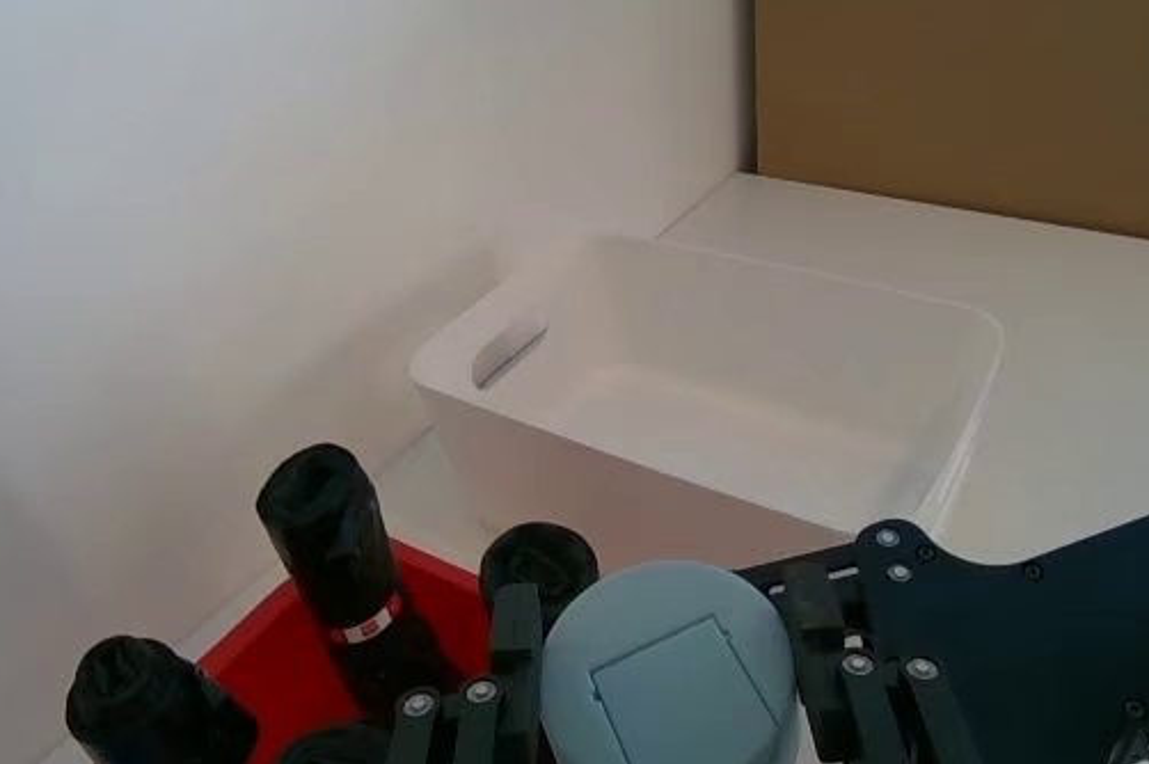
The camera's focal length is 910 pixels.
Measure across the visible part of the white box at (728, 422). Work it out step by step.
Physical size ≈ 30.4 cm
Opposite edges: (414, 361), (960, 468)
Apparent size = √((960 - 414)² + (468 - 361)²) = 556 px
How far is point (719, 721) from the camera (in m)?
0.165
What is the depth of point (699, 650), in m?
0.171
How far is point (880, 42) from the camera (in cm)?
83.1
